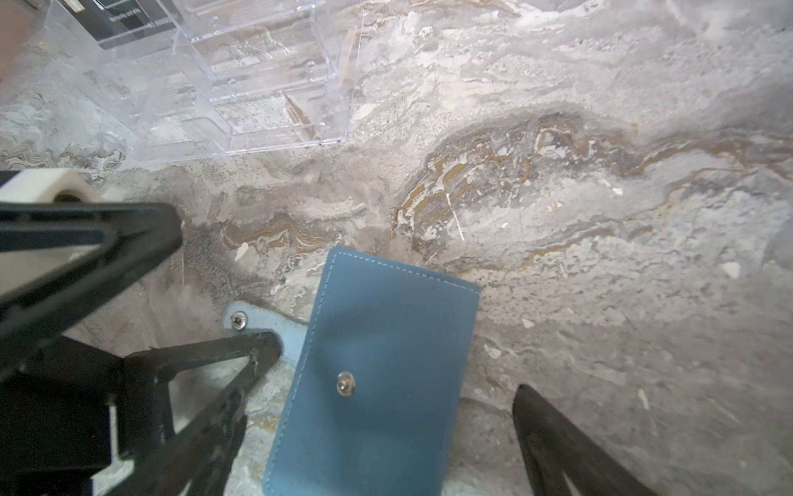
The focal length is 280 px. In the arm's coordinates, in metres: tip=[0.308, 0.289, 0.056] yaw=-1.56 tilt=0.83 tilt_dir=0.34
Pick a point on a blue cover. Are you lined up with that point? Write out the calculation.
Blue cover: at (395, 314)
Spot straight below the gripper: (388, 392)
Offset right in the image ~ 0.003 m
Offset up in the image ~ 0.028 m
Image right, in the arm's axes = (cos(yaw), sin(yaw)) = (cos(-1.56), sin(-1.56)) = (0.011, -1.000)
Image up, in the arm's axes = (-sin(yaw), cos(yaw)) = (1.000, 0.011)
Move = offset right * image right + offset up * image up = 0.003 * (0.011, -1.000) + 0.028 * (1.000, 0.011) = (0.028, -0.003) m
Target = tip + move = (0.308, 0.289) + (0.028, -0.003) = (0.336, 0.286) m
Distance to move = sqrt(0.028**2 + (-0.003)**2) = 0.028 m
Lined up (within 0.02 m)? 0.028 >= 0.02, so no
